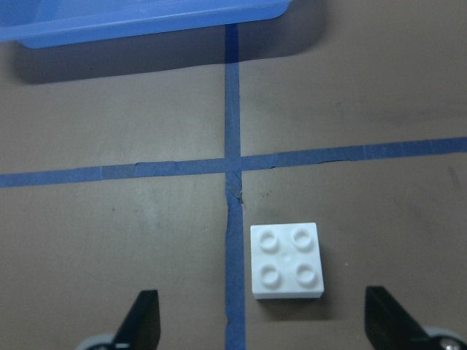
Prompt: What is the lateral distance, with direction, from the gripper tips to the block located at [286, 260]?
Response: 1.2 centimetres to the right.

